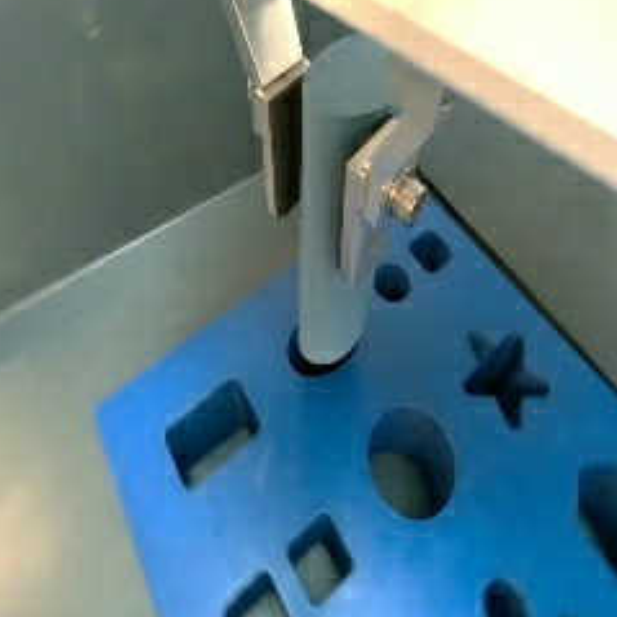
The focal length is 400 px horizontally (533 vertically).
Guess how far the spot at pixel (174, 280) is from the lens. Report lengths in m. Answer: 0.306
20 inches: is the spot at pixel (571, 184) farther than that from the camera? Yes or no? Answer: No.
